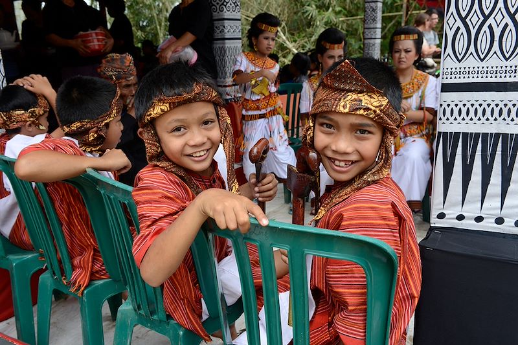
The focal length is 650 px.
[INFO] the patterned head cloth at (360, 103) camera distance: 1.45 m
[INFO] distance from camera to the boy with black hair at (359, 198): 1.41 m
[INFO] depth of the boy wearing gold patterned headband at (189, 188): 1.55 m
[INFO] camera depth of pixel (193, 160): 1.58 m
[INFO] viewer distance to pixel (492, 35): 1.65 m
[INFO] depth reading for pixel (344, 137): 1.50 m
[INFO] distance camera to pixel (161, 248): 1.30 m
